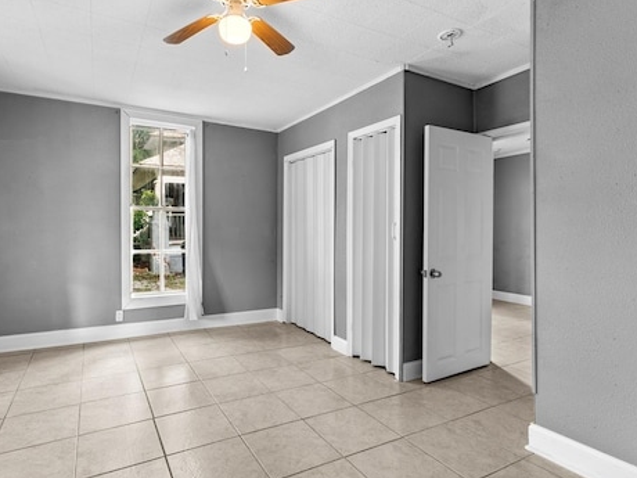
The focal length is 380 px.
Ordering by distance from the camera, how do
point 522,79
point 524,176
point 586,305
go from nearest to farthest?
point 586,305 → point 522,79 → point 524,176

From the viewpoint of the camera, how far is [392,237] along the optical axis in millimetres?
3350

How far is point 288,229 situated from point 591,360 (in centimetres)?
335

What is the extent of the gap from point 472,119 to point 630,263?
2.12m

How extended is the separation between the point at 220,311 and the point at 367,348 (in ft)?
6.47

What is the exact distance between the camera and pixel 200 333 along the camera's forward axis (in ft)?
14.3

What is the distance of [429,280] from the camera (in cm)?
319

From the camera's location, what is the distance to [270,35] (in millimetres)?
2141

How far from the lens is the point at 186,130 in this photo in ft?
14.5

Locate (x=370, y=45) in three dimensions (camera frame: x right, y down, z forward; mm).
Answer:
(359, -1419, 2811)

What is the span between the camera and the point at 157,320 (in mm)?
4224

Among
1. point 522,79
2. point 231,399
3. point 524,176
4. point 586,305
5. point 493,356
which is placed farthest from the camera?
point 524,176

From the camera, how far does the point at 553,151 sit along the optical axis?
2.28 meters

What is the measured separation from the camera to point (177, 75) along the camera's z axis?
124 inches

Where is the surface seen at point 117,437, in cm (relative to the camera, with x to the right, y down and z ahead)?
(-123, 121, 216)

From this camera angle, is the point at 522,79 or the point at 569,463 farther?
the point at 522,79

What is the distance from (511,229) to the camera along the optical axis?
702 cm

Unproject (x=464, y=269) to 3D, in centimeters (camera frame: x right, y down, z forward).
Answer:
(123, 26, 345)

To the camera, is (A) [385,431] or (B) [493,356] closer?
(A) [385,431]

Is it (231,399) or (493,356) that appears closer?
(231,399)

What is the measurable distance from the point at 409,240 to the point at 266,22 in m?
1.99

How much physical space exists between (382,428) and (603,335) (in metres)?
1.29

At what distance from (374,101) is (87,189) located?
3.08 m
